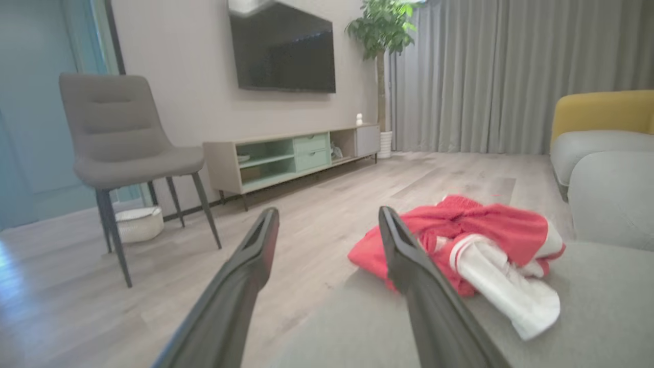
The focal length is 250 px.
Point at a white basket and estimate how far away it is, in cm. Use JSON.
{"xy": [137, 223], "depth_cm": 139.7}
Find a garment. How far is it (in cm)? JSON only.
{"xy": [475, 248], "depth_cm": 28.1}
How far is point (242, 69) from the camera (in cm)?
188.8
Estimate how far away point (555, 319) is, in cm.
23.2
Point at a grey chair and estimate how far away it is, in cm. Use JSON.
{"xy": [123, 143], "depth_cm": 119.7}
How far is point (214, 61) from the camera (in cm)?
181.8
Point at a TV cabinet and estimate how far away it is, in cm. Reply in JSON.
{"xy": [292, 156], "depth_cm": 205.5}
